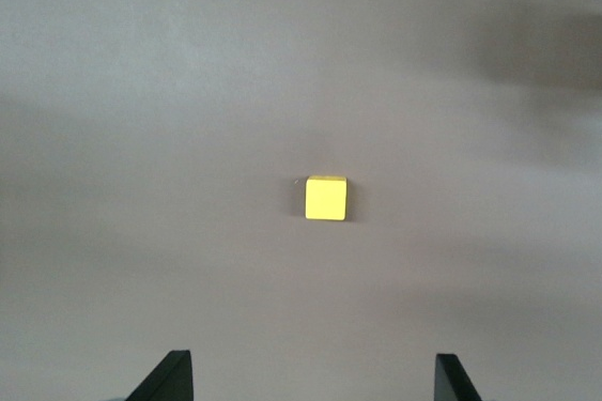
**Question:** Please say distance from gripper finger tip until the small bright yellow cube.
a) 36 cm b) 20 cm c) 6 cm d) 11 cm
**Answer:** a)

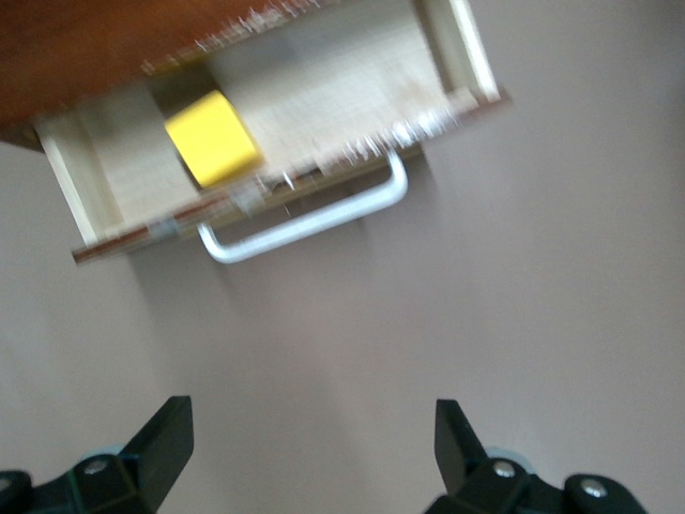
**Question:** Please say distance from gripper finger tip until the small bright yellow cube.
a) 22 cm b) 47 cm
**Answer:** a)

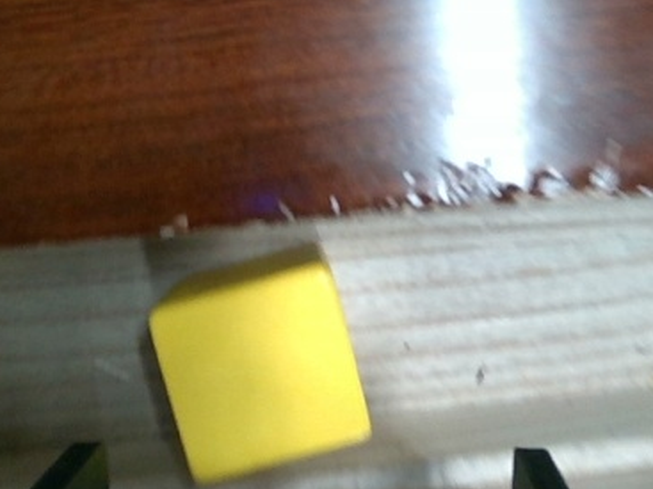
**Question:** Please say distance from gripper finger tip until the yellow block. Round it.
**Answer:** 4 cm

